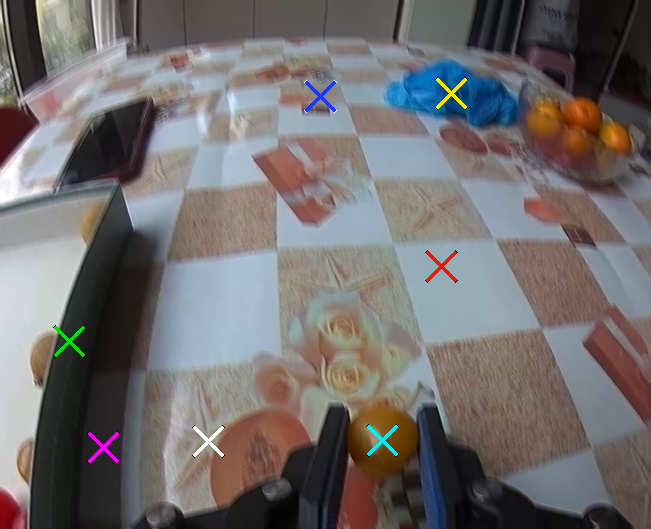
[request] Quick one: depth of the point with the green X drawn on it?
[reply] roughly 0.13 m
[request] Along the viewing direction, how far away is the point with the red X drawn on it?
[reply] roughly 0.20 m
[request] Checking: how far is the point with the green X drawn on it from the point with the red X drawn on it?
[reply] roughly 0.18 m
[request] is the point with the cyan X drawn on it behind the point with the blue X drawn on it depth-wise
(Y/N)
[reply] N
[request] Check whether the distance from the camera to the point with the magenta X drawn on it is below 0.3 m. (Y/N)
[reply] Y
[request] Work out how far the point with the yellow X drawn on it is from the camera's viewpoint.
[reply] roughly 0.33 m
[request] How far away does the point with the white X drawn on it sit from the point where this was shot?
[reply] roughly 0.13 m
